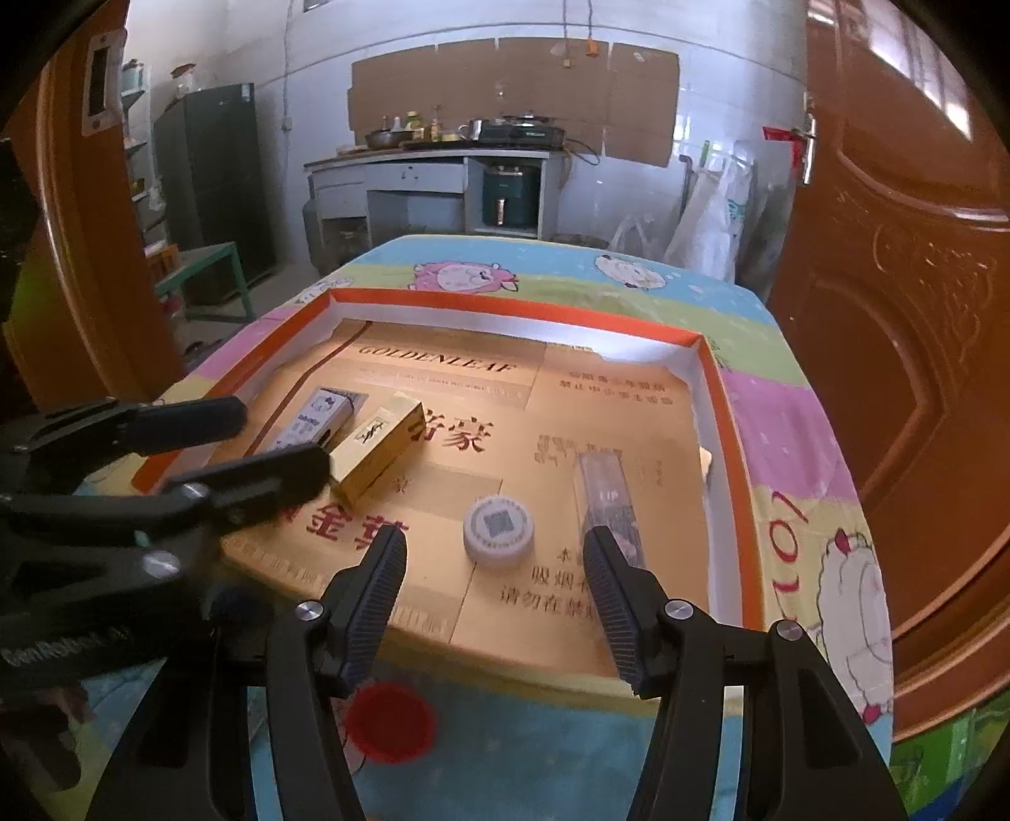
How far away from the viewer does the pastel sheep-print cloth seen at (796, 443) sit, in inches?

About 8.4 in.

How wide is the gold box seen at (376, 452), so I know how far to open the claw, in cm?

About 2.6 cm.

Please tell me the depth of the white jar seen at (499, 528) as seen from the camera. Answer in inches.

About 6.1 in.

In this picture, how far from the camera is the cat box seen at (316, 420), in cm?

About 19.6 cm.

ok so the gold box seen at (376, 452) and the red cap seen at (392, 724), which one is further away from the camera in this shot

The gold box.

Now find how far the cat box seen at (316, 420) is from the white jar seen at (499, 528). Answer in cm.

About 11.7 cm.

